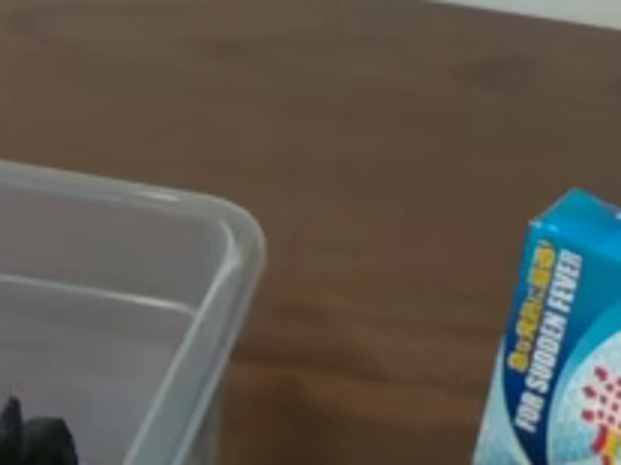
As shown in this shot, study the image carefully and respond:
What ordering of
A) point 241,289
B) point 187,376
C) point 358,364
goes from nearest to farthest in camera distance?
point 187,376, point 241,289, point 358,364

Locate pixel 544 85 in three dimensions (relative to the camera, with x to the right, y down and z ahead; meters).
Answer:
(0.124, -0.078, 0.507)

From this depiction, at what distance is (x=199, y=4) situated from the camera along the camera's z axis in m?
0.559

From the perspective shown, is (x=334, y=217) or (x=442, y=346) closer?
(x=442, y=346)

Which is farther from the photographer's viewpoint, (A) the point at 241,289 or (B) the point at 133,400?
(B) the point at 133,400

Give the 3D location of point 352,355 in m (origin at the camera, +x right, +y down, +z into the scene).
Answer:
(0.016, 0.042, 0.345)

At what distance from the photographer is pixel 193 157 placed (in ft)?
1.440

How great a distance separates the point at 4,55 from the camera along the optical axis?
50.3cm

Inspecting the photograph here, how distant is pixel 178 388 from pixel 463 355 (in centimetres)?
16.0

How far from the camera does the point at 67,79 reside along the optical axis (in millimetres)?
488

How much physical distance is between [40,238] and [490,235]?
191mm

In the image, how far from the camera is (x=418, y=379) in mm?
336

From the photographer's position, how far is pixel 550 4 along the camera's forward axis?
0.566m

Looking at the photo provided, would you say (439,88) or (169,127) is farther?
(439,88)

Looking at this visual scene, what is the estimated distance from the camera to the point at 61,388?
0.298 m

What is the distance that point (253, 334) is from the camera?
0.354m

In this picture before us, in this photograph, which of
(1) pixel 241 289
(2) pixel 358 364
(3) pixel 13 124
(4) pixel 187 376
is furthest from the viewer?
(3) pixel 13 124

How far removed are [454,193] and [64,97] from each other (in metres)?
0.181

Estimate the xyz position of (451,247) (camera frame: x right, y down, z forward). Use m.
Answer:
(0.057, 0.006, 0.393)

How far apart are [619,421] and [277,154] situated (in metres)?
0.232

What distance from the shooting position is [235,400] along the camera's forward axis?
330mm

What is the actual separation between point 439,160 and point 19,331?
21.2cm

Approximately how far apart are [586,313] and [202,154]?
0.770ft
